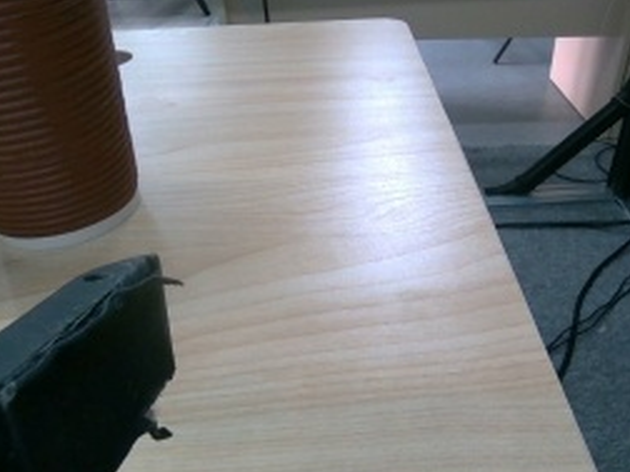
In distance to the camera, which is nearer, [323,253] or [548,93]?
[323,253]

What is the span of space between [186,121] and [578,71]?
1.839m

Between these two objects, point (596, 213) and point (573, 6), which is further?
point (573, 6)

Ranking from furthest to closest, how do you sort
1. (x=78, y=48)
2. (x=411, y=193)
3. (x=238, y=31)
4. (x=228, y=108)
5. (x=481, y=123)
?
(x=481, y=123)
(x=238, y=31)
(x=228, y=108)
(x=411, y=193)
(x=78, y=48)

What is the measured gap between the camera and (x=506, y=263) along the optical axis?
20.4cm

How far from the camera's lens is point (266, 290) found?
0.677 ft

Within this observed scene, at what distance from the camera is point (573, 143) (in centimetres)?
131.3

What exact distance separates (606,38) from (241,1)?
1085mm

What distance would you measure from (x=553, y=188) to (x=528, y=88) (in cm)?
81.2

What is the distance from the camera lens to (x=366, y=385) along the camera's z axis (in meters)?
0.165

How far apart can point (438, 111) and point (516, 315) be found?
179 millimetres

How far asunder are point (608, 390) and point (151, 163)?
87.7 centimetres

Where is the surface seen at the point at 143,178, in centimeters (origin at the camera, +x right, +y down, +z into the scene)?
(-8.4, -2.9, 28.6)

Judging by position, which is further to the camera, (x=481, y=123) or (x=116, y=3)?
(x=116, y=3)

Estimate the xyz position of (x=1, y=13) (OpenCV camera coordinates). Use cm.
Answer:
(-9.6, -6.9, 18.4)

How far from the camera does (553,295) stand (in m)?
1.071

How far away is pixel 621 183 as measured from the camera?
1.296m

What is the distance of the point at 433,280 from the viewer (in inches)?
7.90

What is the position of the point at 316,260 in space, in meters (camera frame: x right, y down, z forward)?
(0.001, 0.010, 0.217)

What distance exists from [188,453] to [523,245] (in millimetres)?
1178

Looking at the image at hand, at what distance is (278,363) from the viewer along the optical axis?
0.176 metres

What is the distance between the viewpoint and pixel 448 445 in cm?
14.5

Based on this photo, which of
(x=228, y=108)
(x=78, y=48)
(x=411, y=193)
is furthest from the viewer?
(x=228, y=108)
